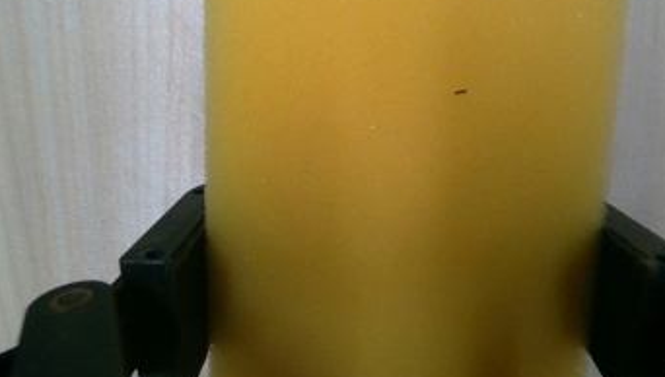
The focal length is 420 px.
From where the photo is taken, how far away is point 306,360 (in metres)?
0.07

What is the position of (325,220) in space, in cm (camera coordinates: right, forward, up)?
(-0.1, 6.1, -0.5)

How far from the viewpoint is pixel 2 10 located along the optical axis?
10.4 cm

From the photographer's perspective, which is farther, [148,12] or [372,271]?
[148,12]

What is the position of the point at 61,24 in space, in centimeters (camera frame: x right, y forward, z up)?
(-6.7, 10.5, 4.1)

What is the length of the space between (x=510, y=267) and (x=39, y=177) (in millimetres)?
115

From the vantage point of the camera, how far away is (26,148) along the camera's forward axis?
11.0cm

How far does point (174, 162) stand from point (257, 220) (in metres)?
0.06

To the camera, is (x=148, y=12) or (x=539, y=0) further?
(x=148, y=12)

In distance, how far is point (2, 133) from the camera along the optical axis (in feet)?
0.36

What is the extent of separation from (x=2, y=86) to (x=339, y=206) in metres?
0.10

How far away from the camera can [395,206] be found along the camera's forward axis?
0.06 m

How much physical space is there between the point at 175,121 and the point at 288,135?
6.0cm

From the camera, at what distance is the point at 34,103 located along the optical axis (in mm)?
108

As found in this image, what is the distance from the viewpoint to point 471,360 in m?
0.07

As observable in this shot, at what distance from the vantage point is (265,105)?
0.198 feet

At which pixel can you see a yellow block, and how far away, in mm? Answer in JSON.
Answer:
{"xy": [417, 173], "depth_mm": 59}

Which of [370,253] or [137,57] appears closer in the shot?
[370,253]
